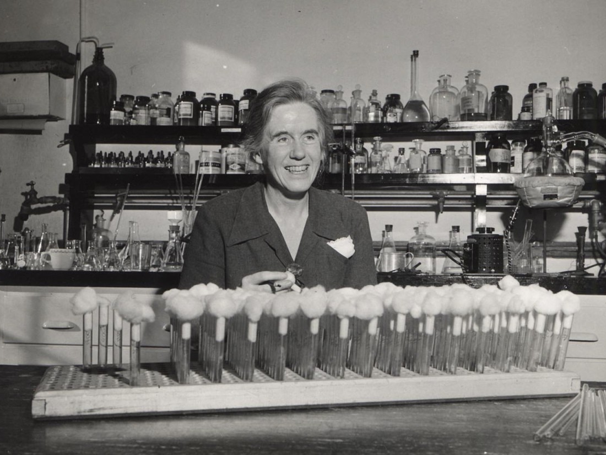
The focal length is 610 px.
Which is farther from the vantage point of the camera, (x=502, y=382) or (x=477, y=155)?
(x=477, y=155)

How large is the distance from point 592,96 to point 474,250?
106 cm

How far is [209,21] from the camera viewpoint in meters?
3.42

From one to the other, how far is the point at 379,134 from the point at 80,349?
5.68 feet

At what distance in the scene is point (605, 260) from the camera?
3079 millimetres

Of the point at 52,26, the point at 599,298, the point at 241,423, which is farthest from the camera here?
the point at 52,26

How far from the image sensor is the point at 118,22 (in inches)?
136

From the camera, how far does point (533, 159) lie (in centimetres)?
289

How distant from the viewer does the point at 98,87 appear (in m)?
3.26

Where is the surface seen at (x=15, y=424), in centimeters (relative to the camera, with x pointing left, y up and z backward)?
(43, -30, -93)

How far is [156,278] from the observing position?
2622 mm

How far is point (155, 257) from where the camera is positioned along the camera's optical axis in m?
2.94

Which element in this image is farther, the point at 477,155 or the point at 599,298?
the point at 477,155

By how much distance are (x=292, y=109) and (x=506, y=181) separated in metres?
1.48

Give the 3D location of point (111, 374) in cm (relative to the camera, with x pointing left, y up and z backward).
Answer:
(34, -26, -109)

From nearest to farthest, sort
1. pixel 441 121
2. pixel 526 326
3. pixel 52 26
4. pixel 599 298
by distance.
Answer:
pixel 526 326
pixel 599 298
pixel 441 121
pixel 52 26

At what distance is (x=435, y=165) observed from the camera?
3.02m

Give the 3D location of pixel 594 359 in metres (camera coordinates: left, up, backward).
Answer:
(-1.17, -0.53, -2.46)

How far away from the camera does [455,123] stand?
298 centimetres

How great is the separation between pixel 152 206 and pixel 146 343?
1.05 m

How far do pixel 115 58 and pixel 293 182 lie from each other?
2.11m

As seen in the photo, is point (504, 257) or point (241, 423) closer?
point (241, 423)

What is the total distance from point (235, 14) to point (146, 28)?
20.1 inches
